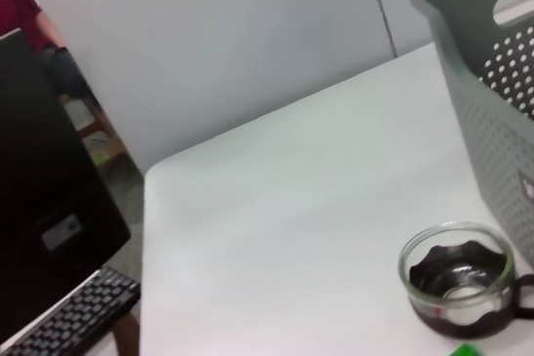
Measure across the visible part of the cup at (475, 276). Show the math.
Actual size ≈ 7.8 cm
Opposite edges: (458, 222), (494, 333)
Apparent size = √((494 − 458)² + (333 − 222)²) = 117 px
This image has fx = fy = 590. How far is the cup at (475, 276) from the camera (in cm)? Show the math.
Distance = focal length × actual size ÷ apparent size = 590 × 7.8 ÷ 117 = 39.3 cm
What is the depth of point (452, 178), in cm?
53.2
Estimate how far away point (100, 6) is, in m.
0.716
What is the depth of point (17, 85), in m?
0.686
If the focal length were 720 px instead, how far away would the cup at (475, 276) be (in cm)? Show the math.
Distance = focal length × actual size ÷ apparent size = 720 × 7.8 ÷ 117 = 48.0 cm
